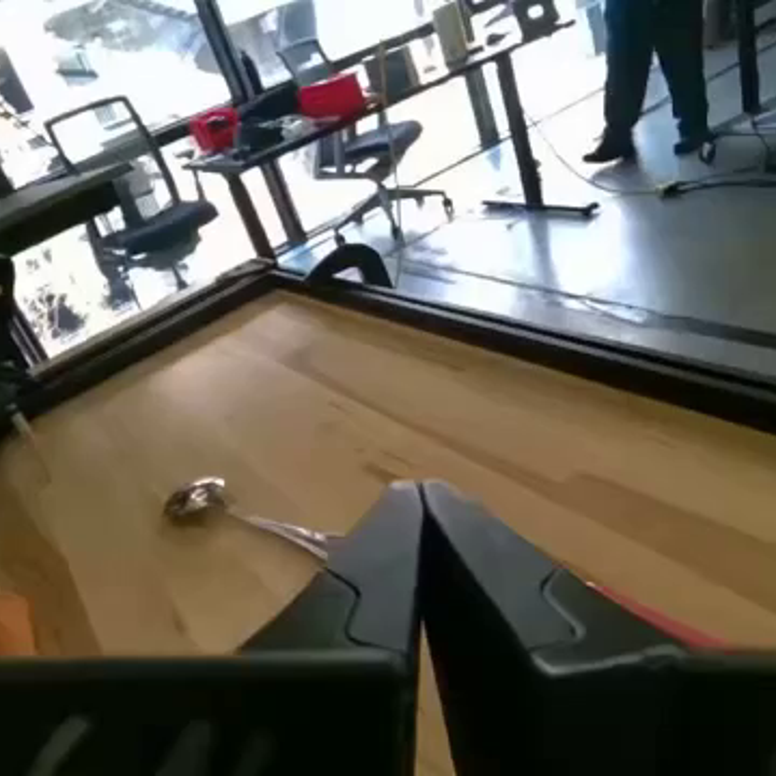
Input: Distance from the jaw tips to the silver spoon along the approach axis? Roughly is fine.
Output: 0.32 m
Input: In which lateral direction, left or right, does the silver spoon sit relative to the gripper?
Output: Left
